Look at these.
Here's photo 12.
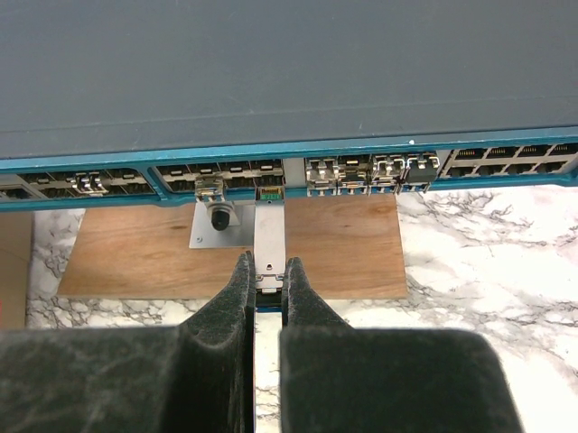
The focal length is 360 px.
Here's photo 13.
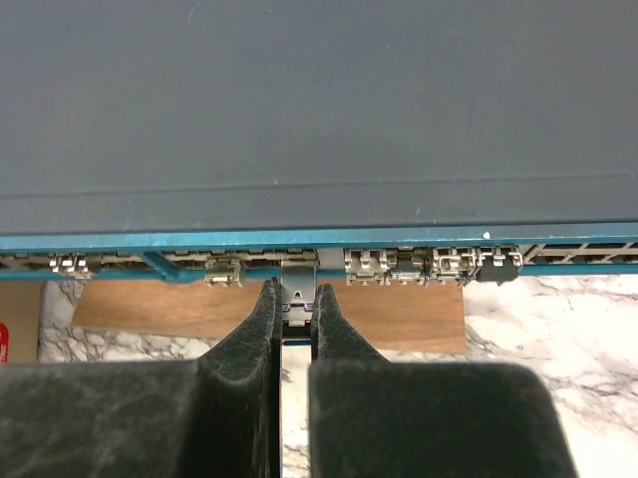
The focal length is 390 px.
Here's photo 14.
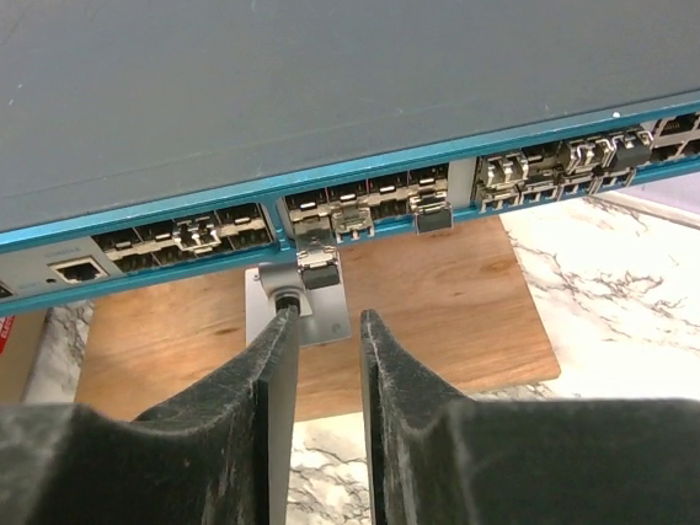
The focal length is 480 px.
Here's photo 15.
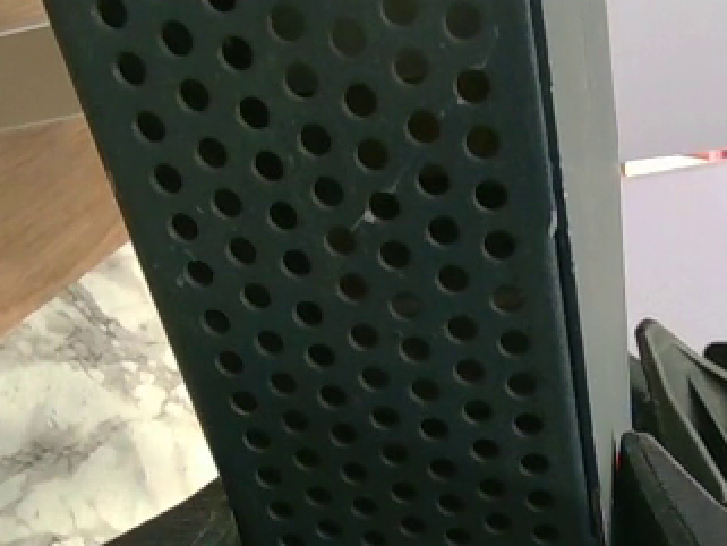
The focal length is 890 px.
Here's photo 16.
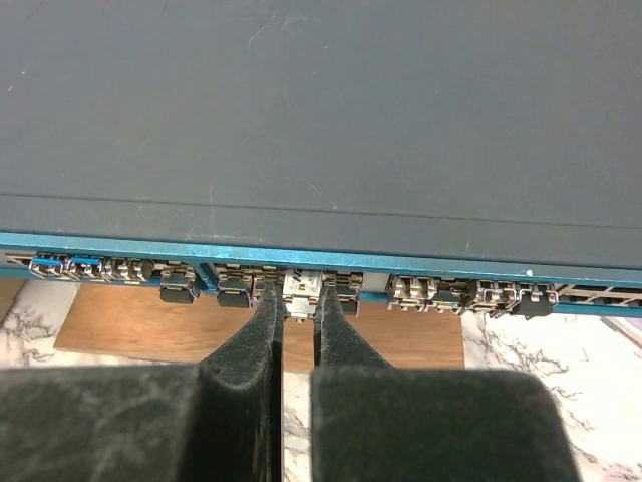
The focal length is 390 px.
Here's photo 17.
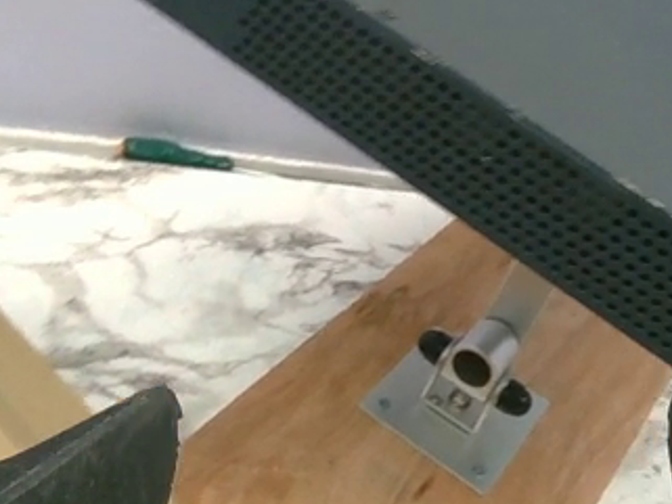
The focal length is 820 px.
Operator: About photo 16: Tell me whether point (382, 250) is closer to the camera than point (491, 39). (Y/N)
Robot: Y.
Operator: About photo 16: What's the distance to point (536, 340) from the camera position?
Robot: 16.6 in.
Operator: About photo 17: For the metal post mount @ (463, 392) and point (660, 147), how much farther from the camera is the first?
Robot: 10.8 in.
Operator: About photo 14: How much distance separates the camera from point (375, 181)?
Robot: 6.7 in.
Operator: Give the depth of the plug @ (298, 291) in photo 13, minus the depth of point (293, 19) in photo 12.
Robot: -1.8 in.
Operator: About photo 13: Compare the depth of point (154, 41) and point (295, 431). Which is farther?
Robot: Point (295, 431).
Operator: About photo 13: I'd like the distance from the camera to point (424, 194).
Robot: 5.1 in.
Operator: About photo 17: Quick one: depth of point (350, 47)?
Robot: 9.9 in.
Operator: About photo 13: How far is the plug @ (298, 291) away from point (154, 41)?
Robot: 5.0 in.
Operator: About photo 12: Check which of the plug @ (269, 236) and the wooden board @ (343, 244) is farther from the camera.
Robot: The wooden board.
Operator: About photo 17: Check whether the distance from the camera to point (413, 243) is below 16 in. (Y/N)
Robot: N.
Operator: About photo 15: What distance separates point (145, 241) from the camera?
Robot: 3.8 in.
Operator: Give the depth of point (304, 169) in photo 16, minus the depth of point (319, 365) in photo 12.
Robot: 4.8 in.
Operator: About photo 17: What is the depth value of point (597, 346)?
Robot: 24.4 in.
